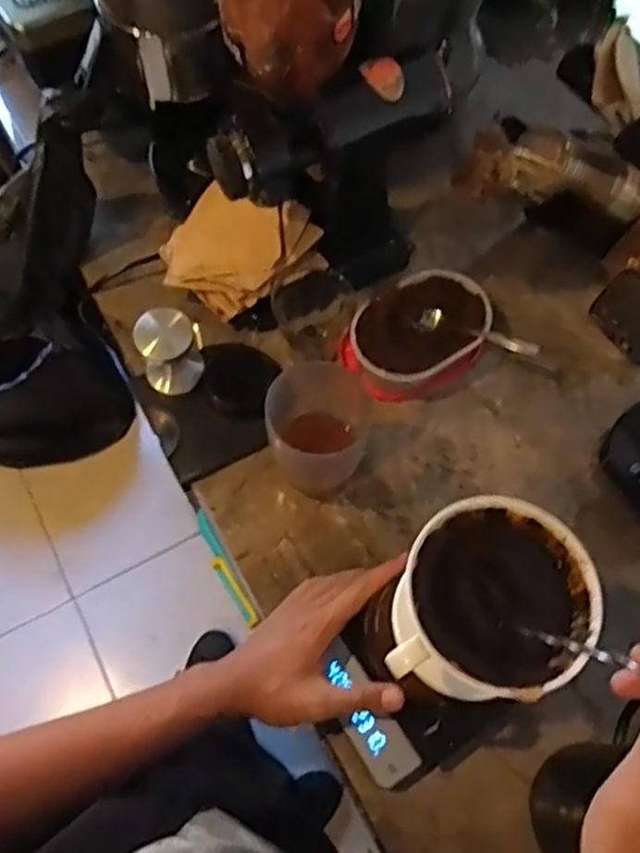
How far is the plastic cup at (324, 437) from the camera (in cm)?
60.5
